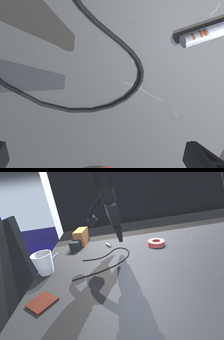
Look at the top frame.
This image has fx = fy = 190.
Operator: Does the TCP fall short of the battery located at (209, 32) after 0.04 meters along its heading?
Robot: yes
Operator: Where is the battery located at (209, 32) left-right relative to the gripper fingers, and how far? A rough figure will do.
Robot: Maybe 9 centimeters to the right.
